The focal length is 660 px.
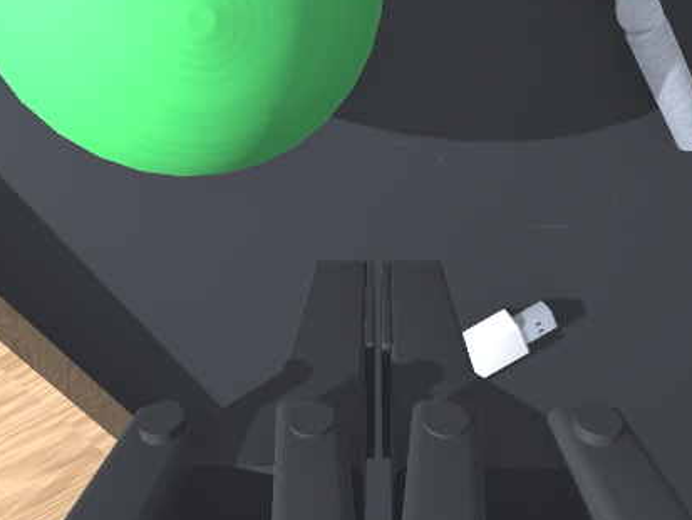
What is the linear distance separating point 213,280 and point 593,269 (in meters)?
0.125

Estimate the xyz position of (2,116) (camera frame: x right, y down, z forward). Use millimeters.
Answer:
(-76, -32, 147)

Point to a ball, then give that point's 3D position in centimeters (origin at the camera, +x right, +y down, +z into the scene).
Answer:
(176,32), at (-2.1, -2.9, 8.4)

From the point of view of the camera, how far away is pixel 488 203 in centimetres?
19.4

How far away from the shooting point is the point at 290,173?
172 millimetres

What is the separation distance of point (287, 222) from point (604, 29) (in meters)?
0.100

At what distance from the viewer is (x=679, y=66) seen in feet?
0.569

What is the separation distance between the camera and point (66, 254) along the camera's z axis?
16.8 centimetres

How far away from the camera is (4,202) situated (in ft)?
0.515

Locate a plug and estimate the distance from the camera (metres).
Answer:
(506, 338), 0.211 metres

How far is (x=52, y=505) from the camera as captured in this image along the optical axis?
0.206 m

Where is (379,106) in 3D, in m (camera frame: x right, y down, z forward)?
(0.009, -0.040, 0.169)

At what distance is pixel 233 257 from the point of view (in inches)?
7.11

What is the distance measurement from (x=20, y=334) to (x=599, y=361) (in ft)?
0.634

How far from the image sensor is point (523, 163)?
0.190m

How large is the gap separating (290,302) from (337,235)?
25 millimetres
